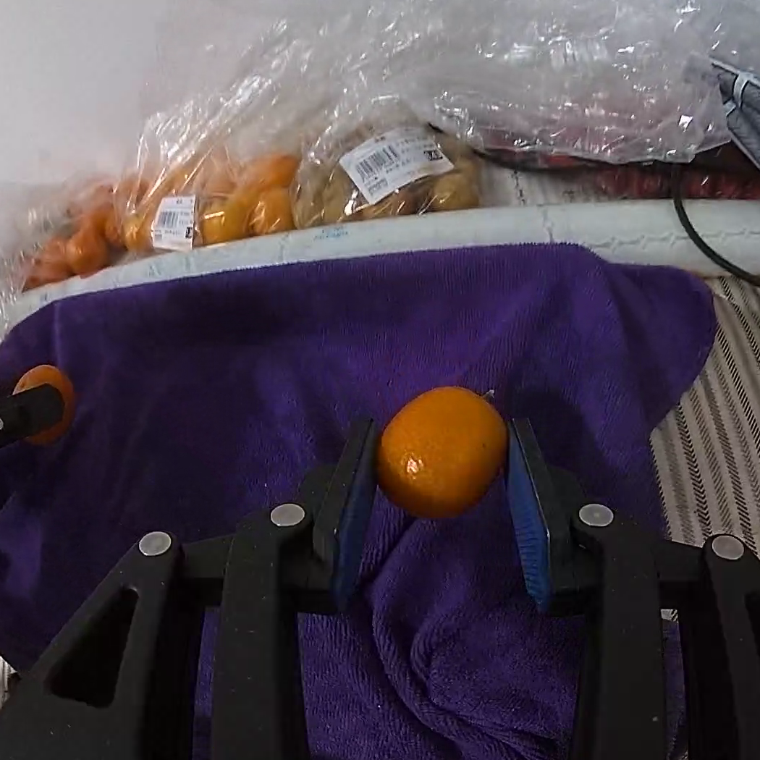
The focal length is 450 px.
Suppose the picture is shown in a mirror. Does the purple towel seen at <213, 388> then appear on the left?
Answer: No
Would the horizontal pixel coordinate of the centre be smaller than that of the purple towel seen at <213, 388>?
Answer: No
